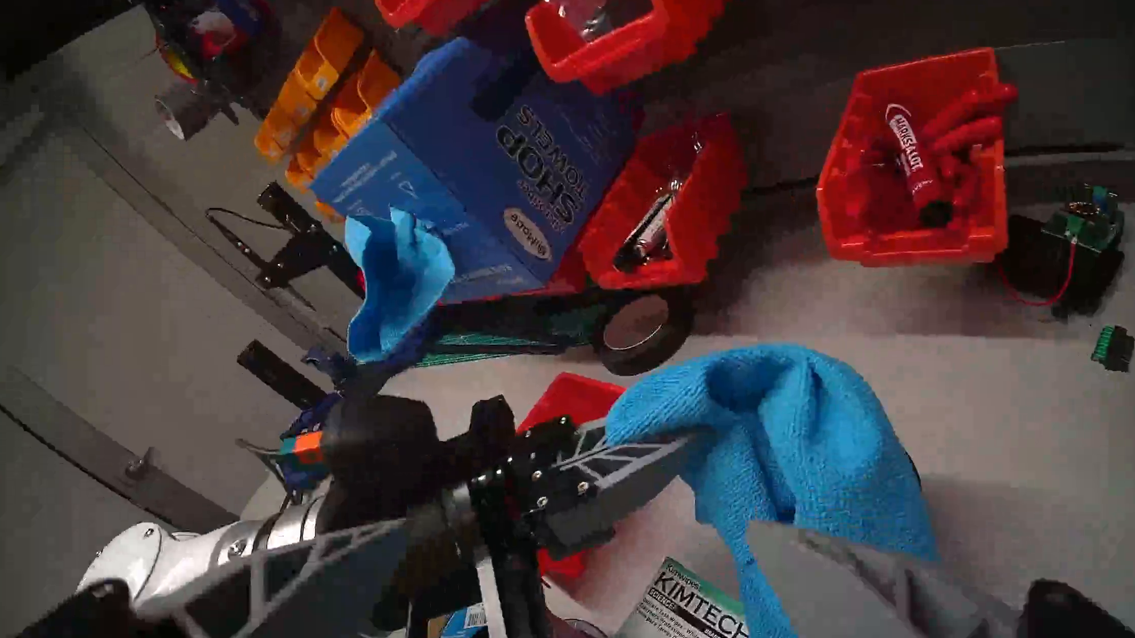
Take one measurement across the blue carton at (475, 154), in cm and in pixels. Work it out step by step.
Physical size ≈ 18.1 cm
Edge pixels: (396, 90), (575, 237)
Size in pixels = √((575 − 396)² + (237 − 90)²) = 232 px
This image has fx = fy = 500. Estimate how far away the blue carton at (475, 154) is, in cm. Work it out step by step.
Distance from the camera = focal length × physical size / size in pixels = 500 × 18.1 / 232 = 39.0 cm
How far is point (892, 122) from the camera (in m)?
0.290
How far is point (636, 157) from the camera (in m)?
0.477
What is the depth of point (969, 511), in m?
0.267
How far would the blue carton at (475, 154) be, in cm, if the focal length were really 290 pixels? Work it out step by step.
Distance from the camera = focal length × physical size / size in pixels = 290 × 18.1 / 232 = 22.6 cm
